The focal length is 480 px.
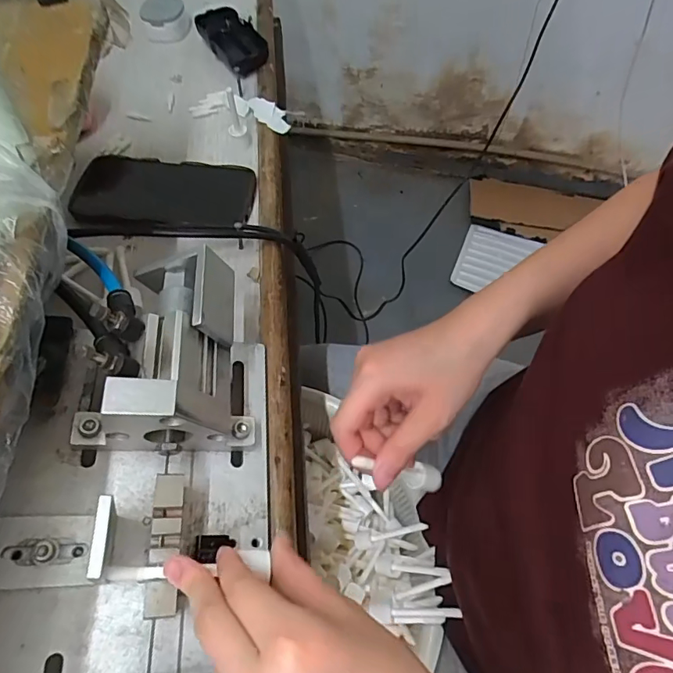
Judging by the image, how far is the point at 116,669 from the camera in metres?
0.248

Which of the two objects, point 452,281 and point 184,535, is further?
point 452,281

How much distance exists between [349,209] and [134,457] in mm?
1305

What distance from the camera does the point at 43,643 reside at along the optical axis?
0.243m

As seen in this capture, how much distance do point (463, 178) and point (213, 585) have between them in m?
1.579

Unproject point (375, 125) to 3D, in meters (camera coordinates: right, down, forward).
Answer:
(0.126, -0.688, 1.537)

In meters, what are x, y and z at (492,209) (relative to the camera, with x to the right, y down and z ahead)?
(0.463, -0.379, 1.425)

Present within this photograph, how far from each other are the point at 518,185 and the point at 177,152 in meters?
1.304

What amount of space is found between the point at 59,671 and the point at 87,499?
82 mm

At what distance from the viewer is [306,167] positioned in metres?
1.564

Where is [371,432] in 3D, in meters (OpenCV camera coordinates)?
(0.023, 0.064, 0.323)

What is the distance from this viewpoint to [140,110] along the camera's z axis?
52.4 centimetres

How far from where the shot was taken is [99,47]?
331mm

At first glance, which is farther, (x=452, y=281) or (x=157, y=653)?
(x=452, y=281)

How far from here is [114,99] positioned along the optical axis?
52.6cm

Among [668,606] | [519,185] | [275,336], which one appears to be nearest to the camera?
[668,606]

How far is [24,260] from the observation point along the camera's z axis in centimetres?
23.4

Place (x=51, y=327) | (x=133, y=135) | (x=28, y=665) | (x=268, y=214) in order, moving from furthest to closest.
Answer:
(x=133, y=135) > (x=268, y=214) > (x=51, y=327) > (x=28, y=665)

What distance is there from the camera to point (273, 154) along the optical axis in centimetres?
48.5

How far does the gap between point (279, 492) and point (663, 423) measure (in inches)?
8.88

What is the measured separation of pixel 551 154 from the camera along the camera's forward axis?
1437 millimetres

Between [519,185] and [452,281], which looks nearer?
[452,281]

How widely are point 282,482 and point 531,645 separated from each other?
0.563 ft
